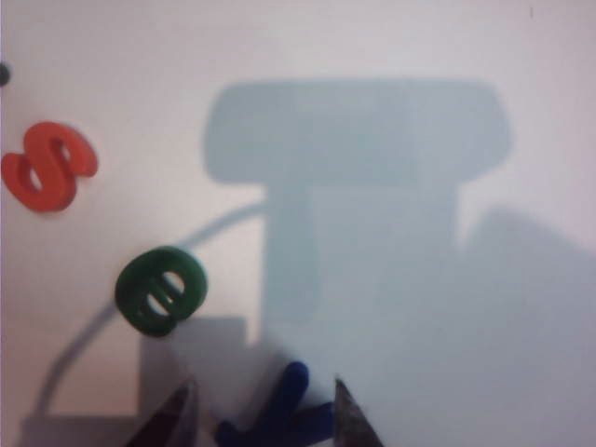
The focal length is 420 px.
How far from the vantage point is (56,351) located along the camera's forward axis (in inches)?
4.91

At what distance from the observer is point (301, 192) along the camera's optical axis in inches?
4.76

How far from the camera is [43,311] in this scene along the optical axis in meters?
0.12

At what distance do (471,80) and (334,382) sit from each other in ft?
0.31

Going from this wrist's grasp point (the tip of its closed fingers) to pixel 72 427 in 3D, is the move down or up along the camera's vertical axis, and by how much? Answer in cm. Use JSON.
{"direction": "down", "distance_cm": 2.4}

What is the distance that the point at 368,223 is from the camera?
0.12 m

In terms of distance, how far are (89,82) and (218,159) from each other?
0.04 meters

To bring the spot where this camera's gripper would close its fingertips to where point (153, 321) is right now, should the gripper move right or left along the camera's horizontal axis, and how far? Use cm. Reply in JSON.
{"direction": "left", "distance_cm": 3.4}

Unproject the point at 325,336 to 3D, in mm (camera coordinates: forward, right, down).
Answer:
(124, 6, 34)

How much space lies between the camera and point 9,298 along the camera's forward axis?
0.405ft

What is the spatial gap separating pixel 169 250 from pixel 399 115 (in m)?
0.07

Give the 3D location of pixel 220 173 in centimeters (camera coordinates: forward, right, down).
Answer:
(12.1, -2.4, -1.4)

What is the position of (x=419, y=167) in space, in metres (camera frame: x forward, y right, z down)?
(0.120, 0.033, -0.016)

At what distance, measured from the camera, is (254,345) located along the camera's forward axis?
0.12 meters

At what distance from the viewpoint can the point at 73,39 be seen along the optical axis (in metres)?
0.12

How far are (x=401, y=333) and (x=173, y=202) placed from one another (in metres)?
0.08

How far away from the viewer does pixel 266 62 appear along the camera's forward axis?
0.388ft

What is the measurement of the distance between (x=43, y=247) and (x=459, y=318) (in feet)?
0.40

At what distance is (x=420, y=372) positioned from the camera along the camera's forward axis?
12.5cm

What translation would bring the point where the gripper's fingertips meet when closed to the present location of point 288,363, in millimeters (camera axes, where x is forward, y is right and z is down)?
(29, 4, 4)

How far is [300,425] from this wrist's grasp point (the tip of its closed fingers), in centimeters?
3.4

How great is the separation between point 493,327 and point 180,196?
0.10m
